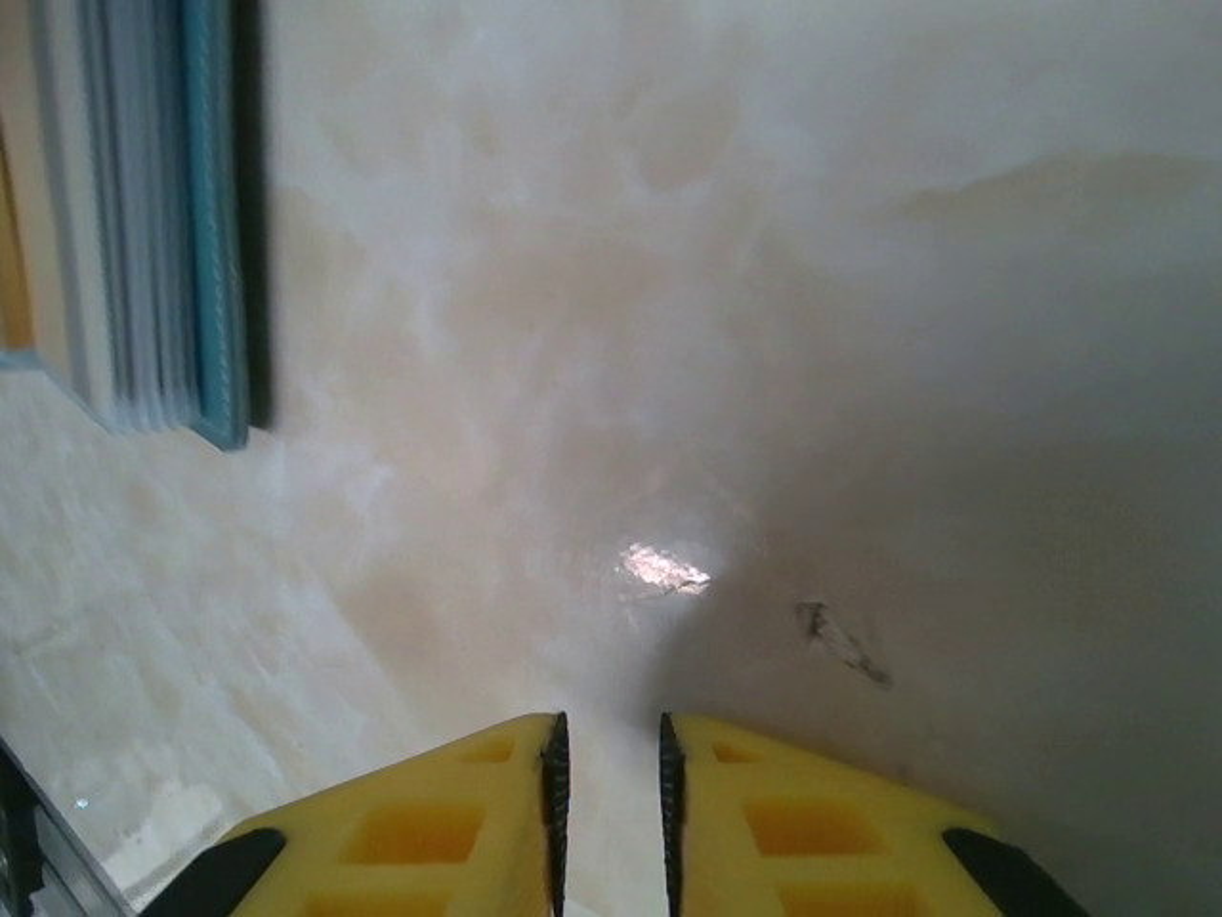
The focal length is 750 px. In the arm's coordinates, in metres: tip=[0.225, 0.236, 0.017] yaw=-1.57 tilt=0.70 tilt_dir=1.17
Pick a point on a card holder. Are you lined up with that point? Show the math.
Card holder: at (210, 230)
Going straight down, the gripper lands at: (649, 726)
Gap right in the picture ~ -0.081 m
Gap up in the picture ~ 0.068 m
Picture right, in the arm's axes = (cos(yaw), sin(yaw)) = (cos(-1.57), sin(-1.57)) = (0.001, -1.000)
Picture up, in the arm's axes = (-sin(yaw), cos(yaw)) = (1.000, 0.001)
Move = gap right * picture right + gap up * picture up = -0.081 * (0.001, -1.000) + 0.068 * (1.000, 0.001) = (0.068, 0.081) m
Goal = tip + move = (0.225, 0.236) + (0.068, 0.081) = (0.293, 0.317) m
Distance to move = sqrt(0.068**2 + 0.081**2) = 0.106 m
Lined up (within 0.02 m)? 0.106 >= 0.02, so no
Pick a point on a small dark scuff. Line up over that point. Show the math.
Small dark scuff: at (841, 640)
Going straight down, the gripper lands at: (649, 726)
Gap right in the picture ~ 0.025 m
Gap up in the picture ~ 0.019 m
Picture right, in the arm's axes = (cos(yaw), sin(yaw)) = (cos(-1.57), sin(-1.57)) = (0.001, -1.000)
Picture up, in the arm's axes = (-sin(yaw), cos(yaw)) = (1.000, 0.001)
Move = gap right * picture right + gap up * picture up = 0.025 * (0.001, -1.000) + 0.019 * (1.000, 0.001) = (0.019, -0.025) m
Goal = tip + move = (0.225, 0.236) + (0.019, -0.025) = (0.244, 0.211) m
Distance to move = sqrt(0.019**2 + (-0.025)**2) = 0.031 m
Already lined up (within 0.02 m)? 0.031 >= 0.02, so no
